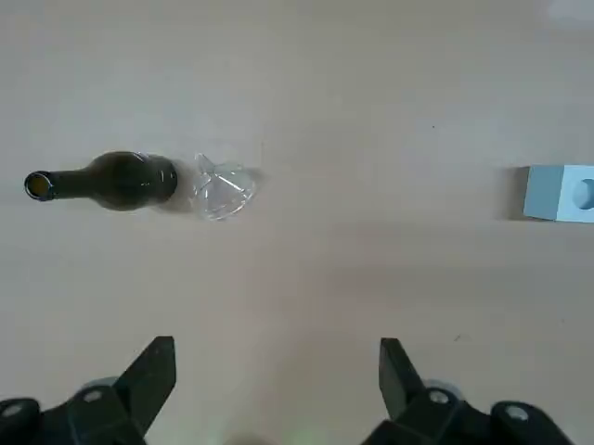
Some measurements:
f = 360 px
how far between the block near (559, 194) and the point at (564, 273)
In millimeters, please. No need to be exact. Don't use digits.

one hundred ninety-one millimetres

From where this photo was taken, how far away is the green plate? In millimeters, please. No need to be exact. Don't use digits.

not in this picture

